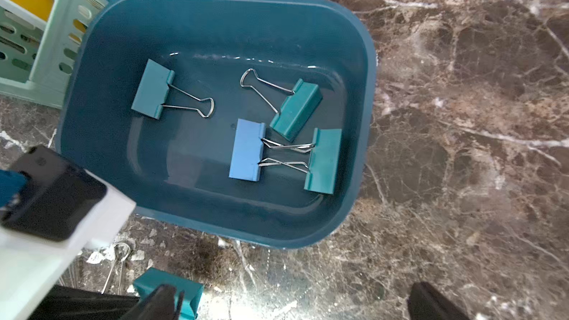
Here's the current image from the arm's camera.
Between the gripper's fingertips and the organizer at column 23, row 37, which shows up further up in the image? The organizer at column 23, row 37.
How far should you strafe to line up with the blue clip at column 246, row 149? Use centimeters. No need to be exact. Left: 4 centimeters.
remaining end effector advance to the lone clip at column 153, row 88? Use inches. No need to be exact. Approx. 7 inches.
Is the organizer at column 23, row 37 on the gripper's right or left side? Left.
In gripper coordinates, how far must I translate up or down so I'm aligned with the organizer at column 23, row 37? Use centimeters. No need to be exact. Up: 8 centimeters.
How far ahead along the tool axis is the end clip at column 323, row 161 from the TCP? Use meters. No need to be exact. Approx. 0.12 meters.
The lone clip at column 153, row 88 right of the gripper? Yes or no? No.
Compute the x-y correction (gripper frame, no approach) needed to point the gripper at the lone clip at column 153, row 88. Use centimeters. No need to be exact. Left: 14 centimeters, up: 4 centimeters.
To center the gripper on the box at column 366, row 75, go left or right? Right.
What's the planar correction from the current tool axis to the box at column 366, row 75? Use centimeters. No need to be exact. Right: 5 centimeters, up: 6 centimeters.
